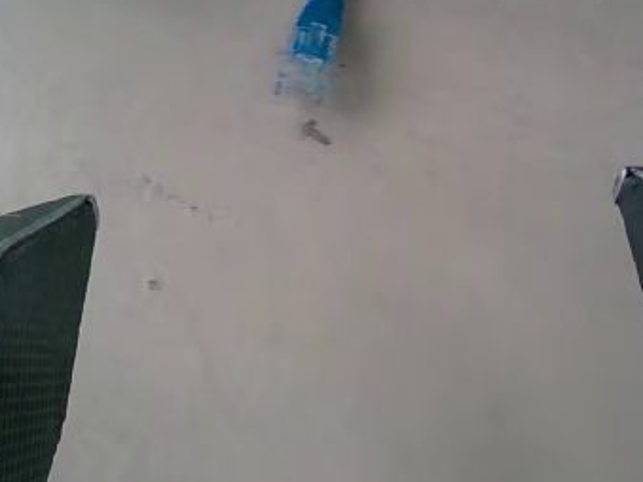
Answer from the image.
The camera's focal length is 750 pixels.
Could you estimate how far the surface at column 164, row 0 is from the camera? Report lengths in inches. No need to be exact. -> approx. 8 in
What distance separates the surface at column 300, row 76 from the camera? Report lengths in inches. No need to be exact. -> approx. 7 in
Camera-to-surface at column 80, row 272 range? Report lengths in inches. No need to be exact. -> approx. 4 in
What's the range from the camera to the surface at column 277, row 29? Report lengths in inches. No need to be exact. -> approx. 8 in
